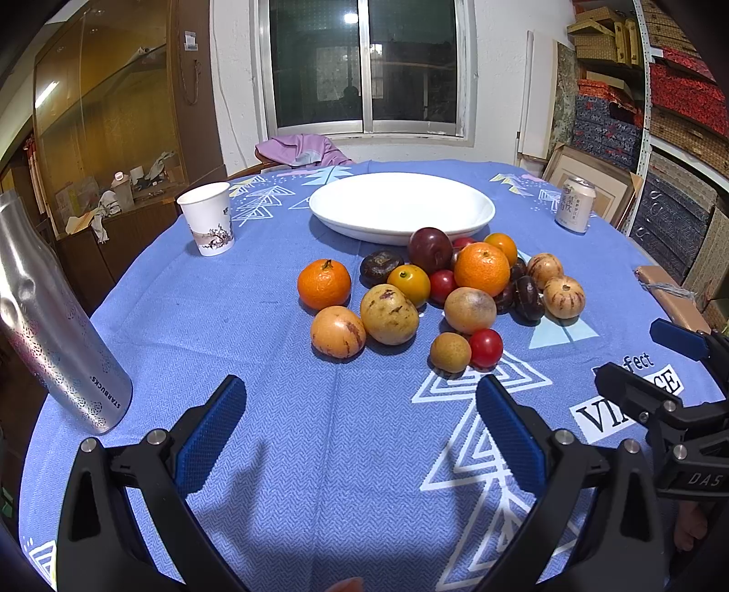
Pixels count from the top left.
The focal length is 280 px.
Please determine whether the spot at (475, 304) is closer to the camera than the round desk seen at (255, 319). Yes.
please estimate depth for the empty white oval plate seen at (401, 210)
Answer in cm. 39.4 cm.
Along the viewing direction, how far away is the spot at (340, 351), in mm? 191 mm.
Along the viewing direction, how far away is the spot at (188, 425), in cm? 6.9 cm.
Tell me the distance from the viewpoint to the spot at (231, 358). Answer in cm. 20.2 cm.
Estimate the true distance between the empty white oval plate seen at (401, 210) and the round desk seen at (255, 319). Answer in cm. 26.5 cm.
